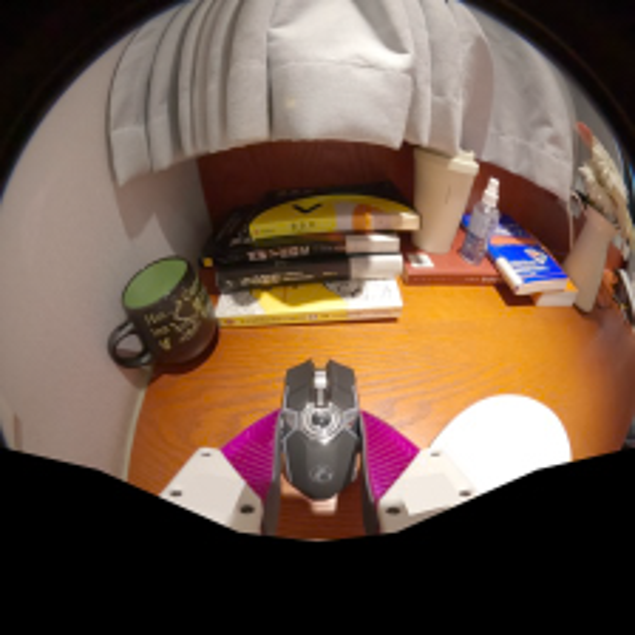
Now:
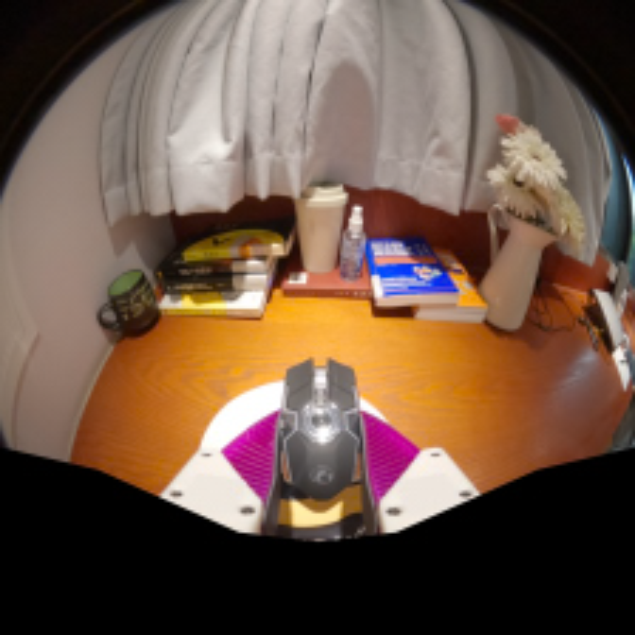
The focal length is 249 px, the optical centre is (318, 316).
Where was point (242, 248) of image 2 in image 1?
[357, 216]
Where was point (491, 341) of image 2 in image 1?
[582, 324]
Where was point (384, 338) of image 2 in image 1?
[527, 331]
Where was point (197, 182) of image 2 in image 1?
[348, 90]
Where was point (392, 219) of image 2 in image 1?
hidden
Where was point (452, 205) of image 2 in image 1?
[565, 192]
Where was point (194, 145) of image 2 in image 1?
[331, 43]
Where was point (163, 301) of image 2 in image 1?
[219, 307]
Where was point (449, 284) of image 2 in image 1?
[558, 269]
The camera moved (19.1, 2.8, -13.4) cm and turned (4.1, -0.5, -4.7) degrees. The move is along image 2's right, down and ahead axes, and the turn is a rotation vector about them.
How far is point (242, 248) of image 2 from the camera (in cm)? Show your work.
Same point in image 1: (357, 216)
Lens distortion: too large to triangulate
Estimated depth ≈ 41.2 cm
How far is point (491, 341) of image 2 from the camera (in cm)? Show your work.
Same point in image 1: (582, 324)
Lens distortion: too large to triangulate
Estimated depth ≈ 37.1 cm
